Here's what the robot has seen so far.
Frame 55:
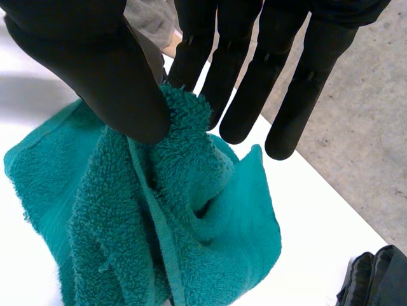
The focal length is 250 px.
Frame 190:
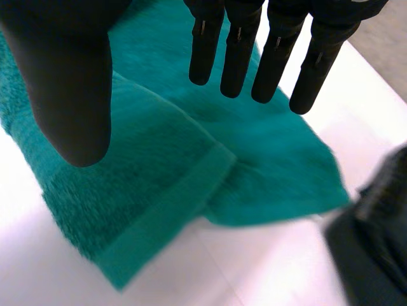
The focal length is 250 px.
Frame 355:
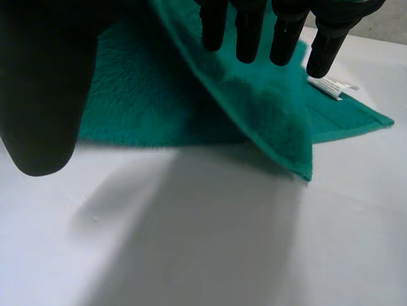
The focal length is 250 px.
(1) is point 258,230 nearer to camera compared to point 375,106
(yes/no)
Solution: Yes.
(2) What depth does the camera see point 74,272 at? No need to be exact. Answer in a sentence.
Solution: In this image, the depth of point 74,272 is roughly 113 mm.
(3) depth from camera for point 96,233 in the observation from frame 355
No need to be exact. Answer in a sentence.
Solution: Point 96,233 in the observation from frame 355 has a depth from the camera of 126 mm.
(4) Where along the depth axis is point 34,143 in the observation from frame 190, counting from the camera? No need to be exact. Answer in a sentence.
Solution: The camera is separated from point 34,143 in the observation from frame 190 by 154 mm.
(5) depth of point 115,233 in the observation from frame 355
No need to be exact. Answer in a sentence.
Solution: The camera's distance to point 115,233 in the observation from frame 355 comes out to 127 mm.
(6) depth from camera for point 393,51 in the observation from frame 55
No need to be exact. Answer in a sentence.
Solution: From the look of it, point 393,51 in the observation from frame 55 is 561 mm from the camera.
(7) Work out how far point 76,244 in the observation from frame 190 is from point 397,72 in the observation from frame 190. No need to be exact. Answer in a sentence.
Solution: As the crow flies, point 76,244 in the observation from frame 190 to point 397,72 in the observation from frame 190 is 615 mm.
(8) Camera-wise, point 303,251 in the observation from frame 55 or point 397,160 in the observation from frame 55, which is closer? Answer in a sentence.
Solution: Of point 303,251 in the observation from frame 55 and point 397,160 in the observation from frame 55, the one in front from the camera's view is point 303,251 in the observation from frame 55.
